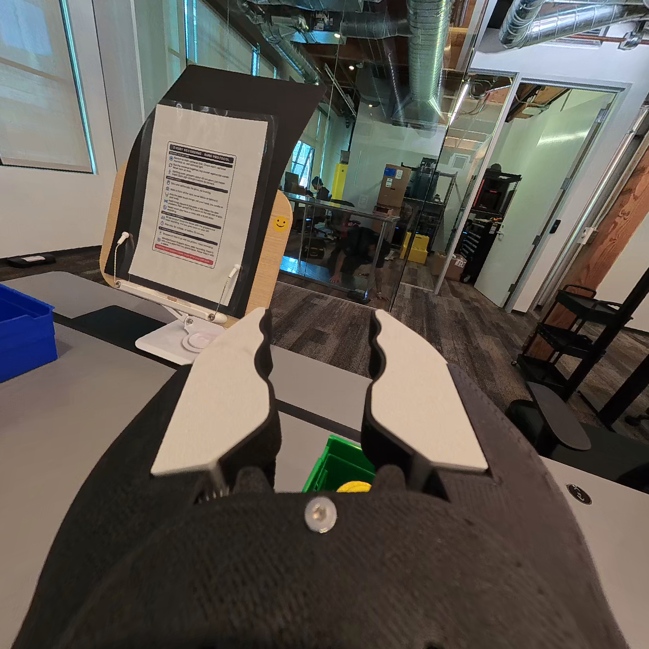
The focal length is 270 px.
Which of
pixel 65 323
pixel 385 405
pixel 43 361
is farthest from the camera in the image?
pixel 65 323

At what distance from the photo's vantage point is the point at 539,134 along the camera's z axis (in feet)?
12.355

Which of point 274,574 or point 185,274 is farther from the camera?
point 185,274

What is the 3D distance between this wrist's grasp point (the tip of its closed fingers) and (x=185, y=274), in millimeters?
398

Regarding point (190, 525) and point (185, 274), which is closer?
point (190, 525)

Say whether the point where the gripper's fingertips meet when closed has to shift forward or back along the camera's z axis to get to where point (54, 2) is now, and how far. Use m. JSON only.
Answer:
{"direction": "forward", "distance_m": 2.047}

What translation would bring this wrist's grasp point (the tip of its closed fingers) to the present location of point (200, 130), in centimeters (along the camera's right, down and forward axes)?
(-19.3, -29.8, 28.2)

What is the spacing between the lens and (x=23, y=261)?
2.272 metres

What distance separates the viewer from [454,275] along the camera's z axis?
465.0 centimetres

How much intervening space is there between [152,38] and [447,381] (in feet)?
13.380

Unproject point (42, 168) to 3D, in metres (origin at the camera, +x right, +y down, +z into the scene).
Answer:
(-2.461, -1.361, 2.376)

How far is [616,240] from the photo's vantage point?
79.62 inches

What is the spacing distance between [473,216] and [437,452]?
5389 millimetres

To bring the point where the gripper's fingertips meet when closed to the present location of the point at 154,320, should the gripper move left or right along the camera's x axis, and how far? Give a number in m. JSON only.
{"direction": "left", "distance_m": 0.401}

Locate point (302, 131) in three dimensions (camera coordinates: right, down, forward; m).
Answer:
(-0.036, -0.310, 0.438)

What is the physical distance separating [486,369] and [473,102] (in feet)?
11.950

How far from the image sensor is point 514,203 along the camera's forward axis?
3.915 m

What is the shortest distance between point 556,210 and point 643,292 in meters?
2.606

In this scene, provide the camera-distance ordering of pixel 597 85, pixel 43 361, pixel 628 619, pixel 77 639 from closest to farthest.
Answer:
1. pixel 77 639
2. pixel 628 619
3. pixel 43 361
4. pixel 597 85

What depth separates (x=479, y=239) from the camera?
14.343 feet

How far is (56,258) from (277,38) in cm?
388.0

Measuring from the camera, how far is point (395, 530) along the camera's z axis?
0.048 metres

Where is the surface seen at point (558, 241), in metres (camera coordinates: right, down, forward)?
(2.747, -0.971, 3.200)

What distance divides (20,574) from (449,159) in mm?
4548

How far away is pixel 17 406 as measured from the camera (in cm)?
39.0

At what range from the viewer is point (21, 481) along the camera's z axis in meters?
0.310

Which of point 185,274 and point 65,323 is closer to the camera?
point 185,274
